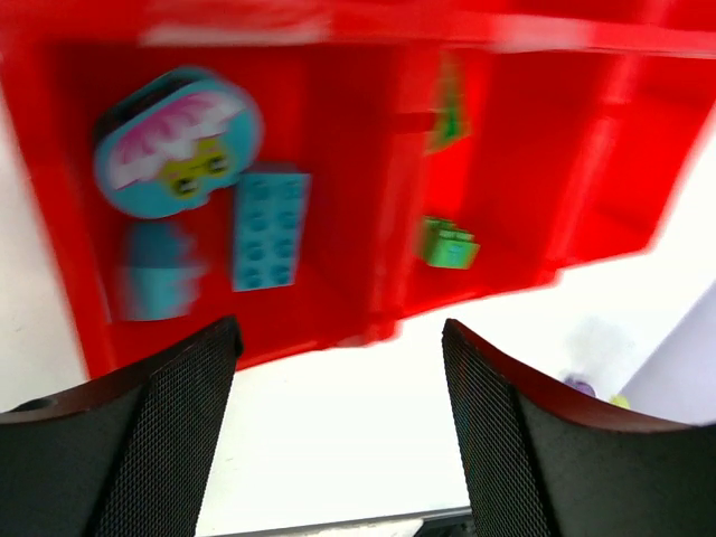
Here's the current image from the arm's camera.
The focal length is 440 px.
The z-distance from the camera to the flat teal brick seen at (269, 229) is 0.221 metres.
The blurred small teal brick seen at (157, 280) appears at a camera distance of 0.188 metres.
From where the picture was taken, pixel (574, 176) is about 0.227 metres away.
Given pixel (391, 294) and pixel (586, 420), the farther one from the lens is pixel (391, 294).
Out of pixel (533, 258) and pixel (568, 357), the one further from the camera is pixel (568, 357).
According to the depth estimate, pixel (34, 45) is 0.100 metres from the camera.
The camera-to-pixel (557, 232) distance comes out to 0.246 metres.
